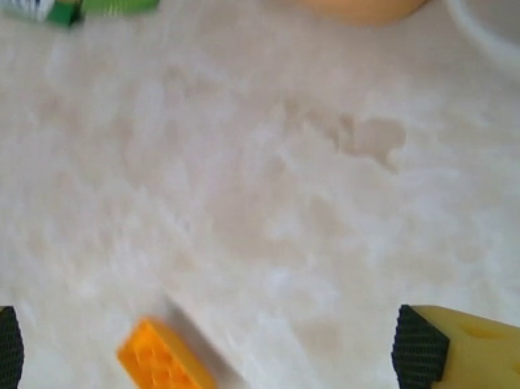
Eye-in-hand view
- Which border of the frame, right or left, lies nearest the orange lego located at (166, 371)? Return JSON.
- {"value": "left"}
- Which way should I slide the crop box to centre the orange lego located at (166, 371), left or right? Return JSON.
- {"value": "left"}
